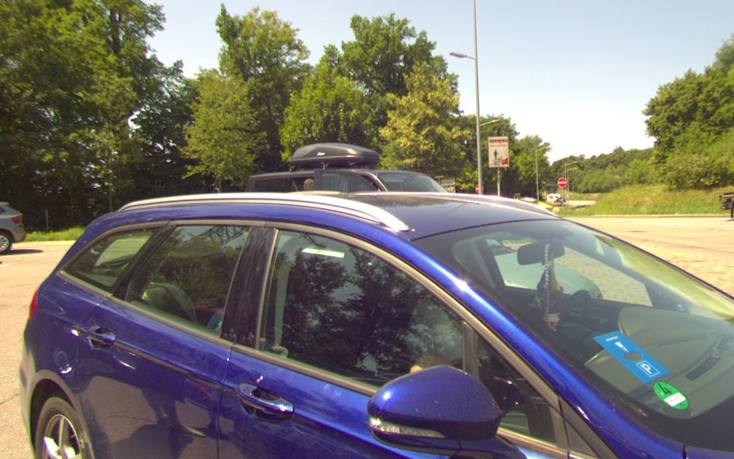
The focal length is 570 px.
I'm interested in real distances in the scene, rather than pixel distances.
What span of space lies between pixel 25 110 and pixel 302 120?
48.3 ft

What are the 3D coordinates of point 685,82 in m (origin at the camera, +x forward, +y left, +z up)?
(46.08, -27.07, 12.11)

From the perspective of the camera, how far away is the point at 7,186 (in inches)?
1113

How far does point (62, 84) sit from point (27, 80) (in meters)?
2.61

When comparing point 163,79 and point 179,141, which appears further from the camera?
point 163,79

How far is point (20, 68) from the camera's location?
83.7 feet

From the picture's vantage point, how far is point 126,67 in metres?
39.2

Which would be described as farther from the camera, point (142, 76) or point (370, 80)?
point (370, 80)

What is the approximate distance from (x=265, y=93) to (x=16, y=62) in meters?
20.9

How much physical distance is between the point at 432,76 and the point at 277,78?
2816 cm

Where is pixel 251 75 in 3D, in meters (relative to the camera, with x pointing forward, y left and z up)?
(46.70, 9.55, 12.43)

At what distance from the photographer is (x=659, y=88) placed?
49.7 m

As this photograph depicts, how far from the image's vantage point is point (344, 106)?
116 feet

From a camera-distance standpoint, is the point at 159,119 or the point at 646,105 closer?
the point at 159,119

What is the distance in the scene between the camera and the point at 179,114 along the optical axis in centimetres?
4116

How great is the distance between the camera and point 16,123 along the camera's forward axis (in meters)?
27.7

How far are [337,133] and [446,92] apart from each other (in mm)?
11764

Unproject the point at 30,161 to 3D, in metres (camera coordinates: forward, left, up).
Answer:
(25.04, 14.52, 2.87)

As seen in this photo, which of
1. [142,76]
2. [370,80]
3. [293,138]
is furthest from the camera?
[370,80]

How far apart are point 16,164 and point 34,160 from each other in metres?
4.86

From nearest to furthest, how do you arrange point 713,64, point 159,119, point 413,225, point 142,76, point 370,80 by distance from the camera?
point 413,225 → point 142,76 → point 159,119 → point 713,64 → point 370,80

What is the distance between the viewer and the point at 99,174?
95.1ft

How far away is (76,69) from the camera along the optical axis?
96.3ft
